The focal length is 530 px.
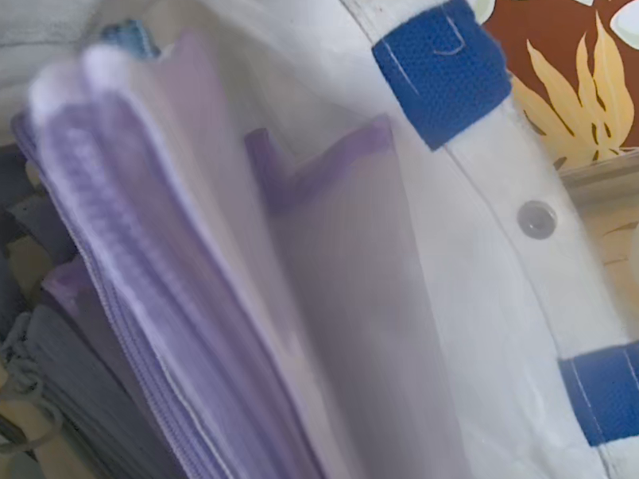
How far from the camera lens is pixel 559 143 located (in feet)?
1.596

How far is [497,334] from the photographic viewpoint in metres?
0.224

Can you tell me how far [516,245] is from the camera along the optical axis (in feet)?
0.658

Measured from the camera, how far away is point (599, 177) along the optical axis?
47.6cm

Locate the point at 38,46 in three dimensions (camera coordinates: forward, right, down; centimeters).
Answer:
(12.4, -5.6, -3.7)

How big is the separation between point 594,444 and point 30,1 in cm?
23.1

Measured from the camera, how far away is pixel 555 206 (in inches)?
7.29

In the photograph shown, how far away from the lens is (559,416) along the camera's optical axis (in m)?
0.217

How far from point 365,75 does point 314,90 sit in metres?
0.022

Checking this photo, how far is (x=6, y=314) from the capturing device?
175mm

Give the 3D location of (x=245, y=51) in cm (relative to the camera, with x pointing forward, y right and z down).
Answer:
(19.5, -2.3, -6.1)

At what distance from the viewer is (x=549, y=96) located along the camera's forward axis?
450 millimetres

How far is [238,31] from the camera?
18.9cm

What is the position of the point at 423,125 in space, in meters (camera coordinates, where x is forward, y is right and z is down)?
(0.180, 0.037, -0.037)
